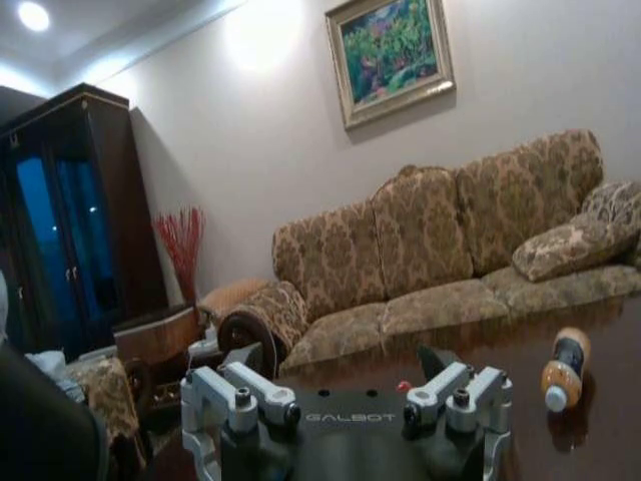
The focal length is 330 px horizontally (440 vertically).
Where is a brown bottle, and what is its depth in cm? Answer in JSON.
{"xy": [563, 370], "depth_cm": 61.7}
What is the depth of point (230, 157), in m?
2.641
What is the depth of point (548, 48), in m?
2.082
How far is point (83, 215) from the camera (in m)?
2.504
